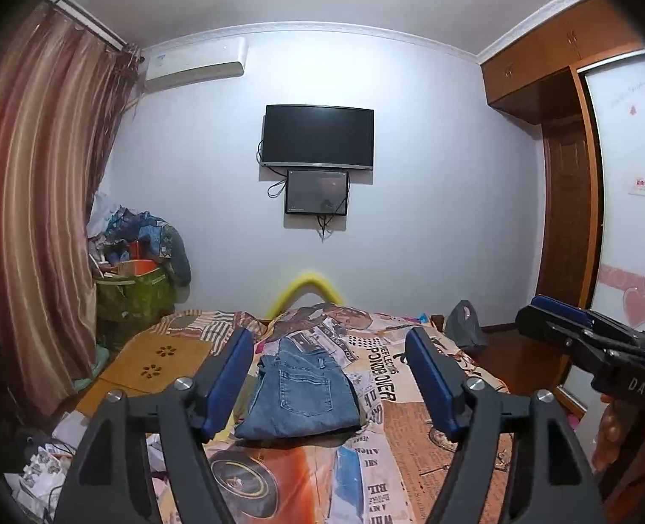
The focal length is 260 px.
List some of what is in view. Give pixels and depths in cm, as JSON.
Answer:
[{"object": "black television", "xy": [318, 136], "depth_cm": 151.5}, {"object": "pants", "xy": [298, 394], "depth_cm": 47.7}, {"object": "patterned bedspread", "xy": [413, 418], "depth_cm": 46.5}]

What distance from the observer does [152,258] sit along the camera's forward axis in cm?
140.9

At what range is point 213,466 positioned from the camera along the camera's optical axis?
0.310 meters

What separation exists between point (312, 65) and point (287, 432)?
6.611 feet

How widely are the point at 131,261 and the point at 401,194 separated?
1.779 meters

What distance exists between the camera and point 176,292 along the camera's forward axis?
1685mm

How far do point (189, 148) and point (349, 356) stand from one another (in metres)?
1.666

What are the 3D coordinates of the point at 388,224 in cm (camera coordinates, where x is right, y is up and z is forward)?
(44.4, 25.5, 171.4)

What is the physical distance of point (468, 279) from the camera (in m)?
1.831

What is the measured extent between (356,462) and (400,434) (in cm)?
13.2

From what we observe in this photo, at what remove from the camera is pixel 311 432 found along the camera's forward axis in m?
0.405

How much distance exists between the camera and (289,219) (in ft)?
5.480

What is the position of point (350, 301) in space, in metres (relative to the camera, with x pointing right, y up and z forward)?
(0.192, -0.277, 1.802)

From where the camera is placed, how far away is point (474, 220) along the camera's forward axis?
5.722 feet

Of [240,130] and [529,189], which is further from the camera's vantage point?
[529,189]

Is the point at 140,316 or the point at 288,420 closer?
the point at 288,420

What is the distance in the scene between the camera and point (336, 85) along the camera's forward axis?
4.952ft

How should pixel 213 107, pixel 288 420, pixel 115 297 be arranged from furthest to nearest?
pixel 213 107, pixel 115 297, pixel 288 420
